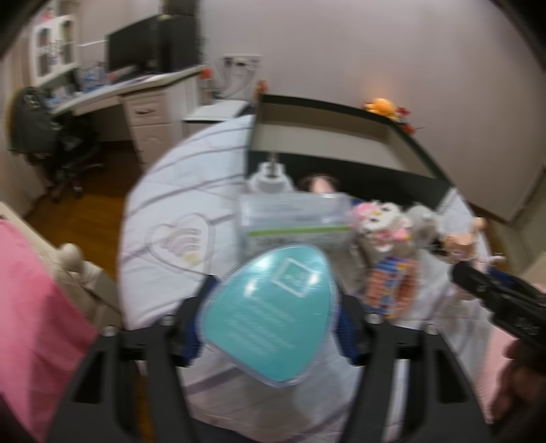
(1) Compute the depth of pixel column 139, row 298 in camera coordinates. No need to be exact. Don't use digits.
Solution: Six inches.
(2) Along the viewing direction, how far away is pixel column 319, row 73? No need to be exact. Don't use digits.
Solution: Forty-two inches.
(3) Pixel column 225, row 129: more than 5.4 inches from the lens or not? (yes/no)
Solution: Yes.
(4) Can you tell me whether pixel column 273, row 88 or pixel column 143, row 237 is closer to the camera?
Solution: Pixel column 143, row 237.
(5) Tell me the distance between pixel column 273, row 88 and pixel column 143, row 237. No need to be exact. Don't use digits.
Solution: Fifty-four inches.
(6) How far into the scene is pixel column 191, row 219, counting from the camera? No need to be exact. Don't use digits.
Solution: Eight inches.
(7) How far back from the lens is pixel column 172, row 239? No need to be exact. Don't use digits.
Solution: Seven inches.
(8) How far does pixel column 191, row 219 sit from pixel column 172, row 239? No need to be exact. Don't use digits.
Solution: One inch.
